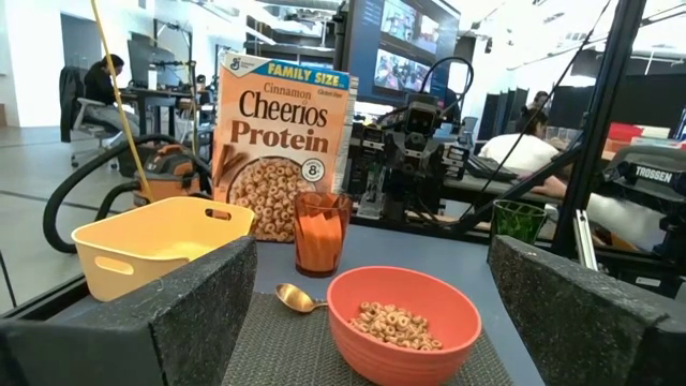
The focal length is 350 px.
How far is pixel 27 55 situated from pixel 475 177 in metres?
5.459

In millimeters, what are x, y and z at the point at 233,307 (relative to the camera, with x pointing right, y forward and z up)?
(-29, 88, -28)

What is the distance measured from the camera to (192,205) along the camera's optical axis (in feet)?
1.777

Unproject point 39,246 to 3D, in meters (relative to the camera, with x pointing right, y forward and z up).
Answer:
(-1.818, 2.032, -0.290)

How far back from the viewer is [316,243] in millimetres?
495

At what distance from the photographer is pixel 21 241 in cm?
204.6

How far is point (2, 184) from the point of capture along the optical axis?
2.728 meters

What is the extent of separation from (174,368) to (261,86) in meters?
0.522

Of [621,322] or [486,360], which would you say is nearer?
[621,322]

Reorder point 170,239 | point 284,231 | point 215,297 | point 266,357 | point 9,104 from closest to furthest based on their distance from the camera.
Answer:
point 215,297 < point 266,357 < point 170,239 < point 284,231 < point 9,104

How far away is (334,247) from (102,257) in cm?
28.1

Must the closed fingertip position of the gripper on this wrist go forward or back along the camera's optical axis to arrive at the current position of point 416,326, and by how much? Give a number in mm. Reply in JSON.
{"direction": "forward", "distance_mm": 271}

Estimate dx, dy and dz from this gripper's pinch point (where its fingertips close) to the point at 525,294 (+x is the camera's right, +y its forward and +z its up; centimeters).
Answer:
(3.7, -1.9, -0.6)

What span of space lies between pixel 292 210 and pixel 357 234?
0.159 metres

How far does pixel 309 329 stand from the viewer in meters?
0.392

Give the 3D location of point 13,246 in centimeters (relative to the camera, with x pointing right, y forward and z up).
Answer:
(-193.4, 199.7, -28.4)

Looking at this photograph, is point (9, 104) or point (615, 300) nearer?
point (615, 300)

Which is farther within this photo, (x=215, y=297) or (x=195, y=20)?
(x=195, y=20)

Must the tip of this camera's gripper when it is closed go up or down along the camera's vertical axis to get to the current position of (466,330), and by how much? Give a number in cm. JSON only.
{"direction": "down", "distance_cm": 11.0}

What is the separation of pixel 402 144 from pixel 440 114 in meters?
0.101

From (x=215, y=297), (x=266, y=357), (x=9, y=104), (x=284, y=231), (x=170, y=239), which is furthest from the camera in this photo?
(x=9, y=104)

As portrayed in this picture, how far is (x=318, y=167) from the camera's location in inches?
24.00

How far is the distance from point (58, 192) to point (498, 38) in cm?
485.5

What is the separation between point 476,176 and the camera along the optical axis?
3.547 ft

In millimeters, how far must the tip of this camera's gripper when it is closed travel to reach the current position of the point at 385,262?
491

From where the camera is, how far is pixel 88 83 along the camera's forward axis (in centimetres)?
343.4

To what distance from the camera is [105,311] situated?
0.204 feet
